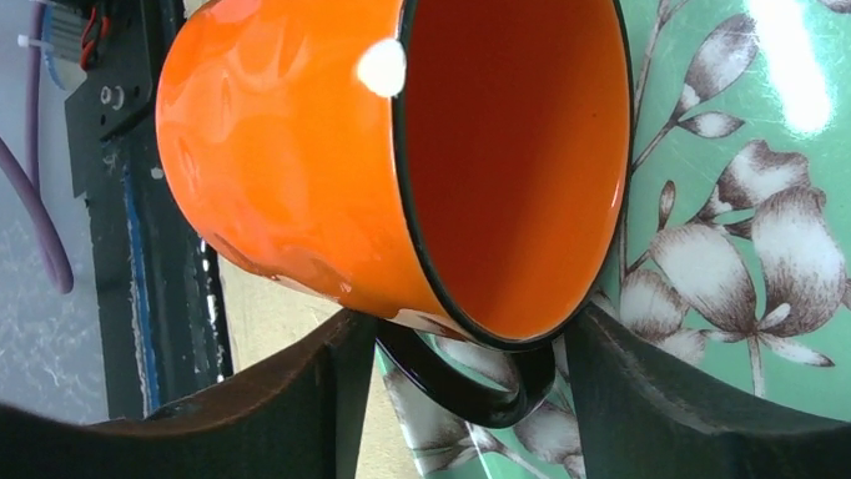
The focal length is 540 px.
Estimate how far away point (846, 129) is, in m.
0.12
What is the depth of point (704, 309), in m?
0.14
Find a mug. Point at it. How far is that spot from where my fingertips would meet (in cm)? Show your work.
Where the fingertips would meet: pixel (469, 306), depth ~ 15.0 cm
Mug: pixel (397, 114), depth ~ 7.7 cm
Ahead = object depth - fingertip depth = 7.7 - 15.0 = -7.3 cm
Right of the fingertips ~ -1.0 cm
Down from the fingertips ~ -3.5 cm
Total distance = sqrt(ahead**2 + right**2 + down**2) = sqrt((-7.3)**2 + (-1.0)**2 + (-3.5)**2) = 8.2 cm
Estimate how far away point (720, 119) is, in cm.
13.3
